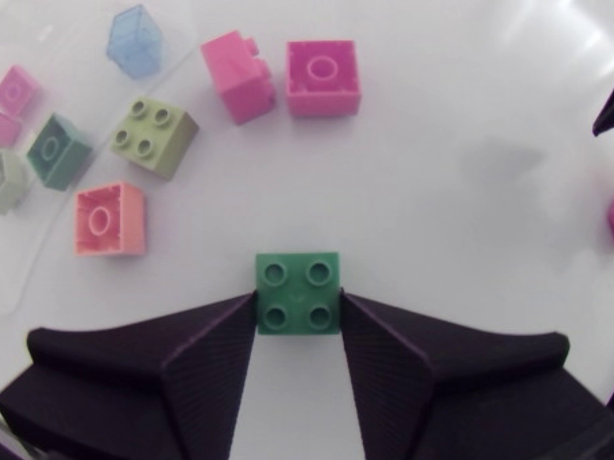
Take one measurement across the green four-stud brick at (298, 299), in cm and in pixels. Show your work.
True size ≈ 2.8 cm
Edges: (298, 254), (298, 335)
Size in the image = 335 − 254 = 81 px
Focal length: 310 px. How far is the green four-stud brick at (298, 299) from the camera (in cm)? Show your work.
Distance = focal length × true size ÷ size in the image = 310 × 2.8 ÷ 81 = 10.7 cm
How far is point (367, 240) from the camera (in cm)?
13.1
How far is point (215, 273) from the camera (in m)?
0.13
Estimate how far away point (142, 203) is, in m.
0.13
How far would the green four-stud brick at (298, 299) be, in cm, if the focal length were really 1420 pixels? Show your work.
Distance = focal length × true size ÷ size in the image = 1420 × 2.8 ÷ 81 = 49.1 cm
